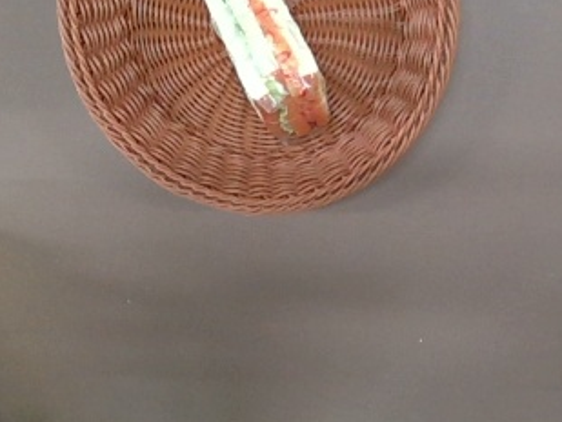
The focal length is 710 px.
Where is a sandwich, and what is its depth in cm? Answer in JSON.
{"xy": [277, 68], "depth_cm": 46.0}
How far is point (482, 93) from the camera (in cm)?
57.8
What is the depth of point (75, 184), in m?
0.62
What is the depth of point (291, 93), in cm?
46.4
